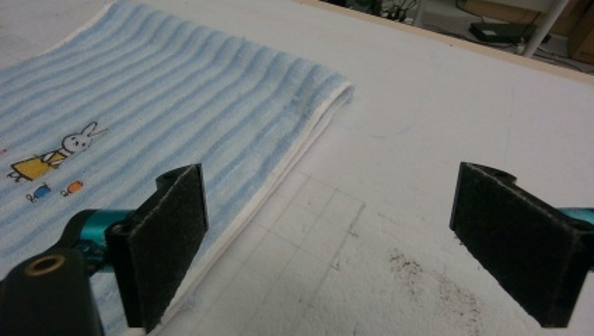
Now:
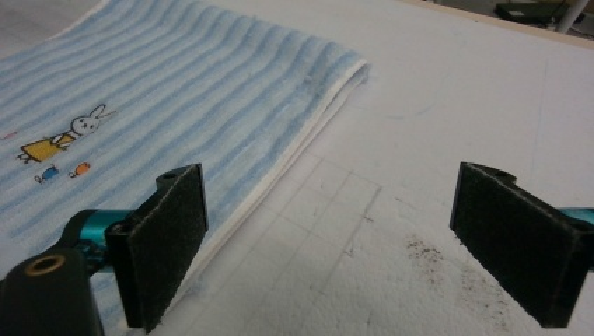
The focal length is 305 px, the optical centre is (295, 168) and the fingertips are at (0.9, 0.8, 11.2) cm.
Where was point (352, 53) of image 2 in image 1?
[337, 76]
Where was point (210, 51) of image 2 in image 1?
[201, 70]
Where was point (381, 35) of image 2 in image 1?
[364, 58]
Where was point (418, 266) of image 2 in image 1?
[399, 278]
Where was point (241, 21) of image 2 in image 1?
[231, 42]
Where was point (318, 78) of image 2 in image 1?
[304, 98]
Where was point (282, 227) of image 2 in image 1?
[272, 243]
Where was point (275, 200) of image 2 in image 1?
[265, 217]
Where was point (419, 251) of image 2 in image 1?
[400, 264]
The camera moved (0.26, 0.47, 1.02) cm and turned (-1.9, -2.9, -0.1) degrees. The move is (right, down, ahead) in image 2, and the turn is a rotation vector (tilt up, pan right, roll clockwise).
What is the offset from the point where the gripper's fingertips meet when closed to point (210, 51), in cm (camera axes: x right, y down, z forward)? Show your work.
In image 1: (201, 70)
Lens distortion: small
With the camera's turn undone = (201, 70) rotated by (1.9, 2.9, 0.1) degrees = (217, 60)
Shift in y = 60 - 51 = 9 px, too small to triangulate
Depth: about 27.7 cm
Right of the camera: about -7.8 cm
Down from the camera: about -10.8 cm
From the fingertips = (right, down, depth) - fingertips = (-7.8, -10.8, 27.7) - (0.9, 0.8, 11.2) = (-8.7, -11.6, 16.5) cm
Is that point where the fingertips would close? no
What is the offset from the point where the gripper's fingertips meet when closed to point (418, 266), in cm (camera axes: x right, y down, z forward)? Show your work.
In image 1: (399, 278)
Lens distortion: small
With the camera's turn undone = (399, 278) rotated by (1.9, 2.9, 0.1) degrees = (415, 269)
Shift in x = 415 - 418 = -3 px, too small to triangulate
Depth: about 14.8 cm
Right of the camera = (x - centre x) * depth / focal length = (418 - 295) * 14.8 / 305 = 6.0 cm
Down from the camera = (y - centre y) * depth / focal length = (266 - 168) * 14.8 / 305 = 4.8 cm
From the fingertips = (right, down, depth) - fingertips = (6.0, 4.8, 14.8) - (0.9, 0.8, 11.2) = (5.1, 4.0, 3.6) cm
Is that point where the fingertips would close? no
